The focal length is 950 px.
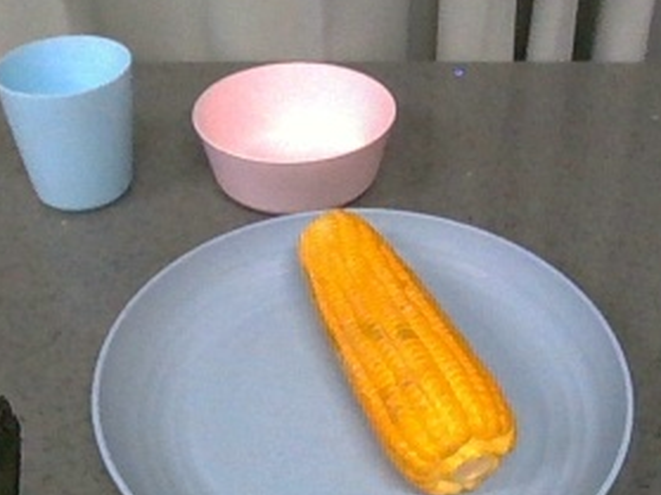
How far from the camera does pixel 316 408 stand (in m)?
0.416

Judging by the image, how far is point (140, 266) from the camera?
0.512 meters

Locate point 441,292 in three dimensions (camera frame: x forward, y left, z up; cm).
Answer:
(46.5, -5.5, -2.2)

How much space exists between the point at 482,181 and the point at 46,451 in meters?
0.303

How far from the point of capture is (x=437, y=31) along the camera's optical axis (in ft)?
2.342

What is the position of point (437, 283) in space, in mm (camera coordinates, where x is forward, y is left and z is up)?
(470, -53, -17)

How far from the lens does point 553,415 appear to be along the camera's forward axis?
0.404 metres

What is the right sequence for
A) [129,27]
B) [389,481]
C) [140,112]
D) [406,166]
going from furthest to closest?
1. [129,27]
2. [140,112]
3. [406,166]
4. [389,481]

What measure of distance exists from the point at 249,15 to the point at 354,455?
39.9 centimetres

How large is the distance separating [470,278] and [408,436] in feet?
0.421

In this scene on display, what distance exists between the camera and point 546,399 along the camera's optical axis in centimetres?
41.2

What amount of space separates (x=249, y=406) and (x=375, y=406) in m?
0.066

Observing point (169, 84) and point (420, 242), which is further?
point (169, 84)

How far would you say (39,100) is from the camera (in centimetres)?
49.8

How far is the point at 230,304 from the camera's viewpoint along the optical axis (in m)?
0.461

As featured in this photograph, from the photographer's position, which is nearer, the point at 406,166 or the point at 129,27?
the point at 406,166

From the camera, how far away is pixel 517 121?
25.25 inches

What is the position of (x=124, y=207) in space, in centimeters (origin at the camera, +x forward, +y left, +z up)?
(56.0, 12.2, 2.4)

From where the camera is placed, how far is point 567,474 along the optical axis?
14.77 inches

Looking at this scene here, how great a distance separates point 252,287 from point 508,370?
131 millimetres

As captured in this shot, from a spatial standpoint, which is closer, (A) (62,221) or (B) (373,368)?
(B) (373,368)

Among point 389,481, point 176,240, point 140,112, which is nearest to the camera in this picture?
point 389,481

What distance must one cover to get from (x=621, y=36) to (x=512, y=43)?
8.1 centimetres
